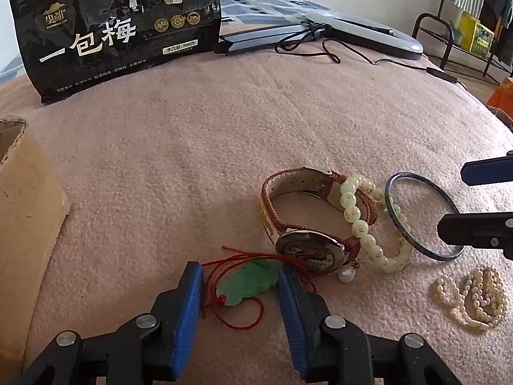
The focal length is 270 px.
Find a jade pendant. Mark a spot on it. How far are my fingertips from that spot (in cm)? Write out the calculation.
Where the fingertips would meet: at (237, 272), depth ~ 13.1 cm
Jade pendant: at (248, 288), depth ~ 11.6 cm
Forward = object depth - fingertip depth = 11.6 - 13.1 = -1.5 cm
Right of the fingertips ~ 0.5 cm
Down from the fingertips ~ 0.3 cm
Straight-line distance = sqrt(forward**2 + right**2 + down**2) = sqrt((-1.5)**2 + 0.5**2 + 0.3**2) = 1.6 cm
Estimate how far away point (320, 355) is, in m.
0.063
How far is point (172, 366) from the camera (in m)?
0.061
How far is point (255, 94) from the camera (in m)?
0.229
